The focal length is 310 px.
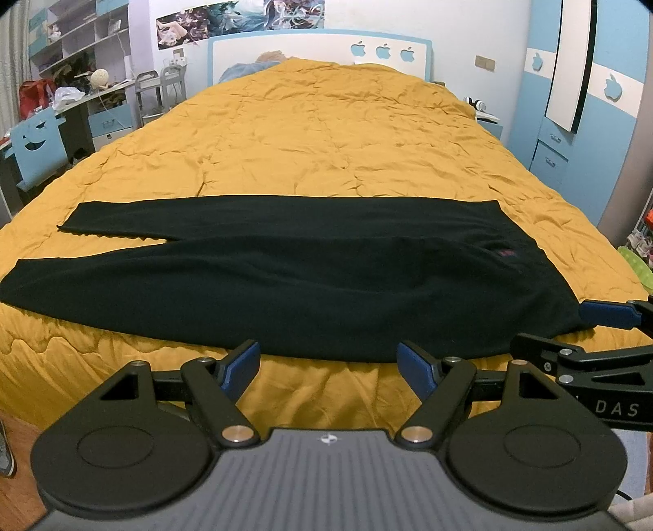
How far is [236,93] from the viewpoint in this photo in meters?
1.25

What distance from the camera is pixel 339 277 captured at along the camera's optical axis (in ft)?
1.18

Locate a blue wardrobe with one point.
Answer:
(588, 123)

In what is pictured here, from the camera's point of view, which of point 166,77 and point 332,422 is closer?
point 332,422

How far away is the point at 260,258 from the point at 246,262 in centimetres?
1.9

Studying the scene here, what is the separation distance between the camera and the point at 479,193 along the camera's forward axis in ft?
2.03

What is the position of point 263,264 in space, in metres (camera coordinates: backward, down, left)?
(-0.369, -0.007, 0.079)

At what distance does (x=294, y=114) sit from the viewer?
1.12m

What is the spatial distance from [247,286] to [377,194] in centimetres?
36.5

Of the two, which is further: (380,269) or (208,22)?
(208,22)

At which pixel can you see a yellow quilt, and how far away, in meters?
(327, 135), 0.899 meters

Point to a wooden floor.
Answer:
(16,490)

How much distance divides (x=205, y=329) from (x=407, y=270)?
24.3 cm

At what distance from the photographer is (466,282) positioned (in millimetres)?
353

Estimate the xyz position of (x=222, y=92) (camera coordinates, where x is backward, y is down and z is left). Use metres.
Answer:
(-1.242, -0.875, 0.515)

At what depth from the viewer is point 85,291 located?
312 millimetres

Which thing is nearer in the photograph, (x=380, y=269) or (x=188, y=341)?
(x=188, y=341)

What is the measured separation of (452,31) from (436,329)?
7.632 ft

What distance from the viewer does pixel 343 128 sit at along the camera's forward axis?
966mm

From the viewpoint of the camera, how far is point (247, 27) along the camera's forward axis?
5.215ft
